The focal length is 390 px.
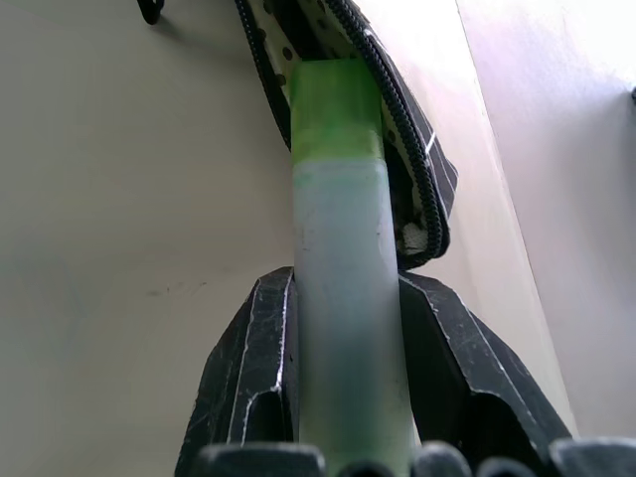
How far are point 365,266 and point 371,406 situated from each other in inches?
1.12

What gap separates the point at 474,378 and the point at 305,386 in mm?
35

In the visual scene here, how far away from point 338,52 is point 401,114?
2.7 cm

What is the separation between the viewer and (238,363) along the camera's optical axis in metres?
0.062

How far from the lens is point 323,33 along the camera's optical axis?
4.02 inches

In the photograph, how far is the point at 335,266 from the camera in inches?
3.34

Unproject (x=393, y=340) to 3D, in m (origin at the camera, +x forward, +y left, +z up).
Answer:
(0.082, -0.017, -0.021)

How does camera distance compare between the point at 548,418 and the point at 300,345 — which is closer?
the point at 548,418

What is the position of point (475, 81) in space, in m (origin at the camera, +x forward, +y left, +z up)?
(0.273, -0.114, 0.110)

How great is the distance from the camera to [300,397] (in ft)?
0.262

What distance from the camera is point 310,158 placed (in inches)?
3.68

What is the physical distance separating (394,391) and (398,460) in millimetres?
13

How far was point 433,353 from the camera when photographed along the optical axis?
6.8 cm

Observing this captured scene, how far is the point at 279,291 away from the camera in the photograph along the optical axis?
79 mm

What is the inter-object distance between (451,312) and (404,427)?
0.027 meters

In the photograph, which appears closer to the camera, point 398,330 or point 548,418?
point 548,418

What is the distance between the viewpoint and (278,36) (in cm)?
10.6

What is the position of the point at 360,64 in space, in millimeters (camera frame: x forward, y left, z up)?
(99, -12, 44)

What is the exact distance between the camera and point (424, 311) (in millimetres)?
74

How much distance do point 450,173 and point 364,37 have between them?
4.5 cm
